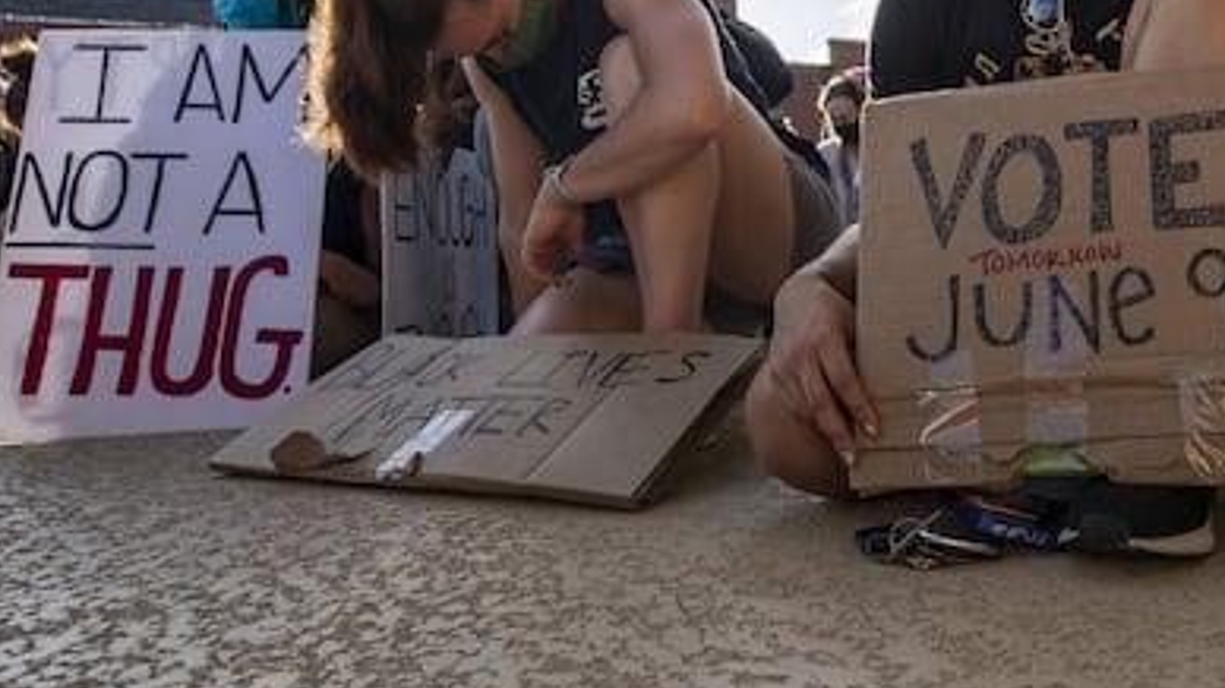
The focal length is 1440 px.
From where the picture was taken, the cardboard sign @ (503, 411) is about 1.40 m away.
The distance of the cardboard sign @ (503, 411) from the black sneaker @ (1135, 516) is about 0.62 m.
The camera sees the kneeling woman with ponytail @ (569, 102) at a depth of 1.75 m.
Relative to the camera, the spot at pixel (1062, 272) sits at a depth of 1.09 m.
